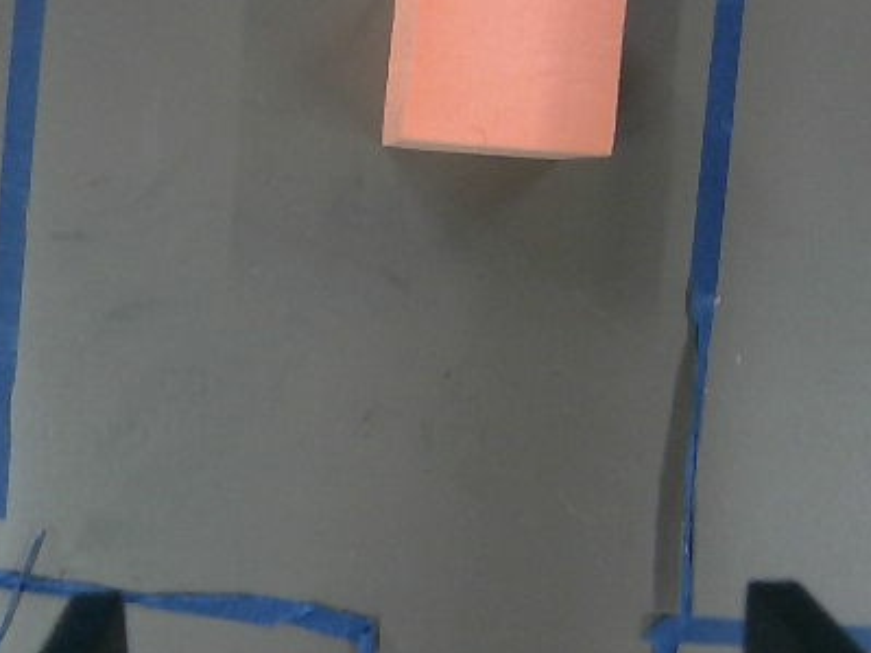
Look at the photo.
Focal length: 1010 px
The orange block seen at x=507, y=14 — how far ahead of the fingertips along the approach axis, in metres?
0.137
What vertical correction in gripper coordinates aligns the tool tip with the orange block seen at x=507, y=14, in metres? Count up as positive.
0.109
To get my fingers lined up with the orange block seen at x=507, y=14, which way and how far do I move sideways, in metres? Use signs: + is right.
0.030
